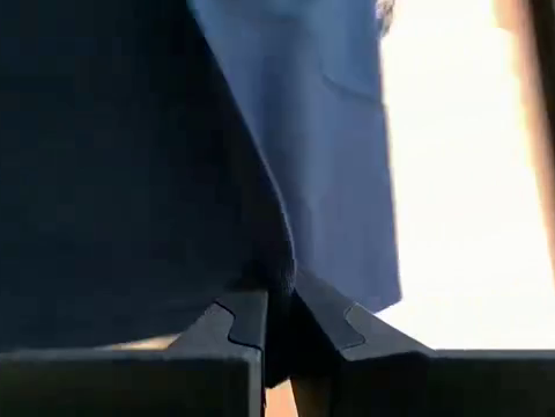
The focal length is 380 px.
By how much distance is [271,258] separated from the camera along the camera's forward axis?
0.308 feet

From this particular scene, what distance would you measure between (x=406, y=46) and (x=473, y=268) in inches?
6.75

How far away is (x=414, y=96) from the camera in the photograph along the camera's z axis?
285 mm

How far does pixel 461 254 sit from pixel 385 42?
0.537ft

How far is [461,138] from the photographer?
30.6cm

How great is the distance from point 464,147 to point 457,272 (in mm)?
97

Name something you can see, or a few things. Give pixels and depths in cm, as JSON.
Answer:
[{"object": "napkin", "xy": [275, 272], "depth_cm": 9.0}]

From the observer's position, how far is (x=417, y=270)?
0.27 meters

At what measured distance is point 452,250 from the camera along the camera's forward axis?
28.7 cm

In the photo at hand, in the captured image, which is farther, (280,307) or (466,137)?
(466,137)

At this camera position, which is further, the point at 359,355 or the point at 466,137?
the point at 466,137

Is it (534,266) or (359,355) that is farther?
(534,266)

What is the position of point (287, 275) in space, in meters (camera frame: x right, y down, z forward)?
(0.002, 0.015, 0.088)

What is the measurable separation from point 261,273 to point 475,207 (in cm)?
26.6

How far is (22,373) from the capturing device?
32 millimetres

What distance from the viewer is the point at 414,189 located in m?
0.27

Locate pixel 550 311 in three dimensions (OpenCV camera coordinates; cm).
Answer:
(22.7, 8.6, 33.7)

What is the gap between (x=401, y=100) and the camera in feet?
0.91
